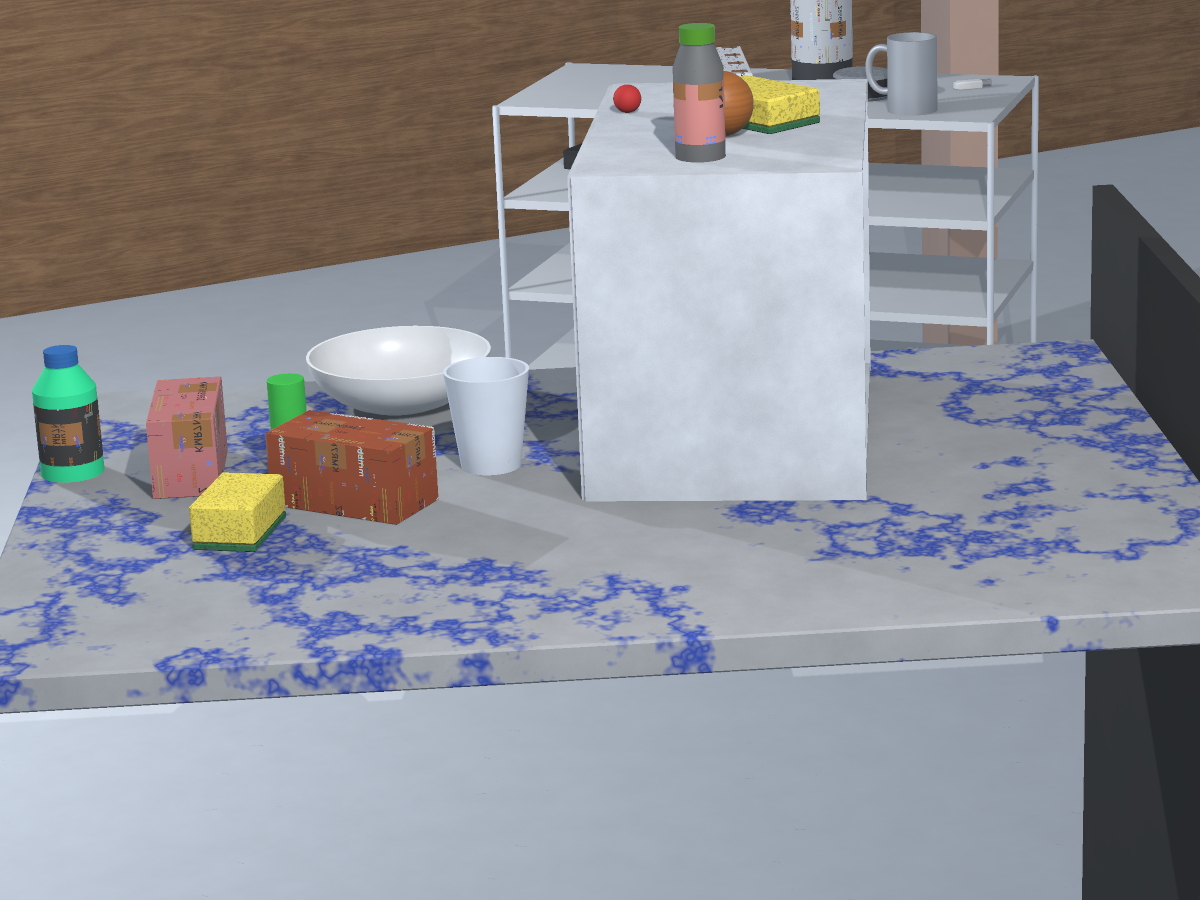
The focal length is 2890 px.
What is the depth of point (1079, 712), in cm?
377.0
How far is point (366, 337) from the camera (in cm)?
282.2
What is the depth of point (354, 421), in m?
2.501
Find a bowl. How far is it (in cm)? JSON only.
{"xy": [392, 360], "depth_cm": 282.4}
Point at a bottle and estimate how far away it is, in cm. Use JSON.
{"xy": [698, 96], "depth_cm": 240.4}
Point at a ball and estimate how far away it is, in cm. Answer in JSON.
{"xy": [627, 98], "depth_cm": 260.2}
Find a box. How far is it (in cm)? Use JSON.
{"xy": [186, 436], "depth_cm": 251.5}
